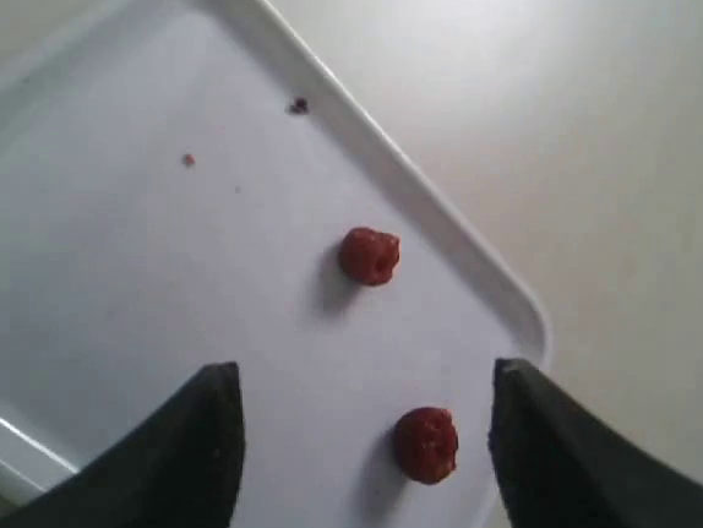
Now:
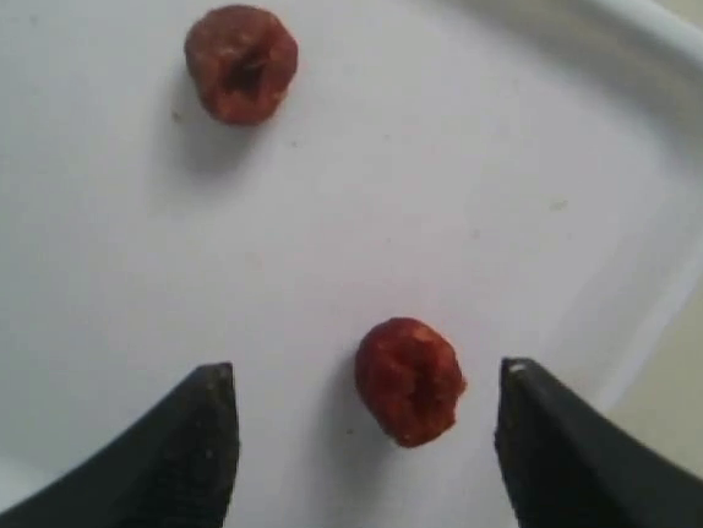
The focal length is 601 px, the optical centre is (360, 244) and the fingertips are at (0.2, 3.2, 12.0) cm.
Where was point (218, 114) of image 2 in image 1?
[364, 277]
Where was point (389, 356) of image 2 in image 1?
[428, 423]
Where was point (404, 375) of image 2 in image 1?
[437, 434]
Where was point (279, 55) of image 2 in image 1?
[395, 256]
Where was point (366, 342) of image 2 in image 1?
[405, 420]
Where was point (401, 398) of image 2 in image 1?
[435, 448]
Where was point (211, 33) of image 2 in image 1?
[373, 238]
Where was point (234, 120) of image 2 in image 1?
[370, 282]
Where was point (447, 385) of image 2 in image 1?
[454, 443]
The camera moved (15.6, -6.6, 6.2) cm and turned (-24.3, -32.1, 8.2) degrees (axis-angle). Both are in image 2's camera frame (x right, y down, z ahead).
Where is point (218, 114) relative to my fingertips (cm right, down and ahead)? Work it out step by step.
Match in image 1: (364, 277)
Lens distortion: small
Corrected for the turn = (364, 277) rotated by (24.3, 32.1, -8.2) degrees = (748, -47)
Parallax in x = 748 - 218 = 530 px
Pixels from centre = 748 - 360 = 388 px
Depth = (focal length * move right - pixels from centre * move ahead) / parallax = (601 * 15.6 - 388 * 6.2) / 530 = (9375.6 - 2405.6) / 530 = 6970 / 530 = 13.2 cm
Right of the camera = (x - centre x) * depth / focal length = (218 - 360) * 13.2 / 601 = -3.1 cm
Down from the camera = (y - centre y) * depth / focal length = (114 - 244) * 13.2 / 601 = -2.9 cm
From the fingertips = (right, down, depth) - fingertips = (-3.1, -2.9, 13.2) - (0.2, 3.2, 12.0) = (-3.3, -6.1, 1.2) cm
If I closed now, would that point be between the fingertips? no
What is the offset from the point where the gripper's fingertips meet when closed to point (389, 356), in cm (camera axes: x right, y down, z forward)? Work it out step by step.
Match in image 1: (428, 423)
Lens distortion: small
Corrected for the turn = (428, 423) rotated by (24.3, 32.1, -8.2) degrees = (846, 125)
Parallax in x = 846 - 389 = 457 px
Pixels from centre = 846 - 360 = 486 px
Depth = (focal length * move right - pixels from centre * move ahead) / parallax = (601 * 15.6 - 486 * 6.2) / 457 = (9375.6 - 3013.2) / 457 = 6362.4 / 457 = 13.9 cm
Right of the camera = (x - centre x) * depth / focal length = (389 - 360) * 13.9 / 601 = 0.7 cm
Down from the camera = (y - centre y) * depth / focal length = (356 - 244) * 13.9 / 601 = 2.6 cm
From the fingertips = (right, down, depth) - fingertips = (0.7, 2.6, 13.9) - (0.2, 3.2, 12.0) = (0.5, -0.6, 1.9) cm
If I closed now, would that point be between the fingertips? no
